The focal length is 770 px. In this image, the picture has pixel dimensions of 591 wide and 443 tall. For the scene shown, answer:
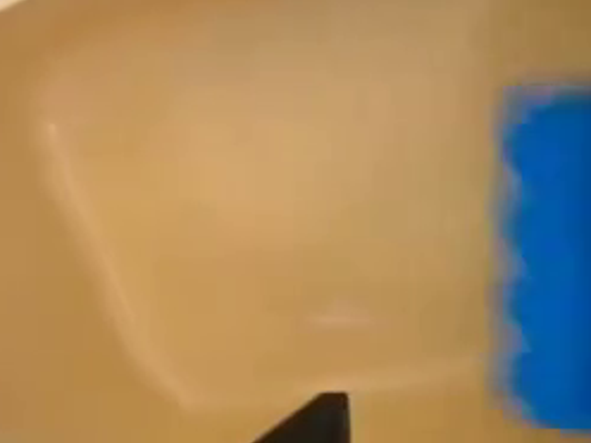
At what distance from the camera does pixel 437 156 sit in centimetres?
19.1

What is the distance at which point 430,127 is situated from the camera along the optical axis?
0.623 feet

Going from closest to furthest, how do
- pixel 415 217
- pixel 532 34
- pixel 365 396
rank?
1. pixel 532 34
2. pixel 415 217
3. pixel 365 396

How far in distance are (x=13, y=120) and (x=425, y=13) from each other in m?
0.116

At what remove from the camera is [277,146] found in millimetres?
211

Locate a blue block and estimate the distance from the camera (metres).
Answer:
[582, 256], 0.146 metres

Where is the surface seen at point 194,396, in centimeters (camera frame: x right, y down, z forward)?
(-3.1, 5.5, 24.4)

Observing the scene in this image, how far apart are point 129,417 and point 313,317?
64 mm

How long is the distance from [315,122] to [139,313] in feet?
0.274

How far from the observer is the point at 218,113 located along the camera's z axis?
8.48 inches

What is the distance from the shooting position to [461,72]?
0.182 m

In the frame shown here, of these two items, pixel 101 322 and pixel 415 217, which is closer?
pixel 415 217

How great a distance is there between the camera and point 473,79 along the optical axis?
18.1 centimetres

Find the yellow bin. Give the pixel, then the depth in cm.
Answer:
(241, 167), 21.8 cm

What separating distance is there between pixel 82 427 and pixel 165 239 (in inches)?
2.29

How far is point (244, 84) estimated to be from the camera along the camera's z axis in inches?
8.24

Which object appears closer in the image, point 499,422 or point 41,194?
point 499,422

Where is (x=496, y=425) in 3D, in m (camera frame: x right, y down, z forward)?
(0.050, 0.050, 0.183)

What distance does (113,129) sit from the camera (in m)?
0.231
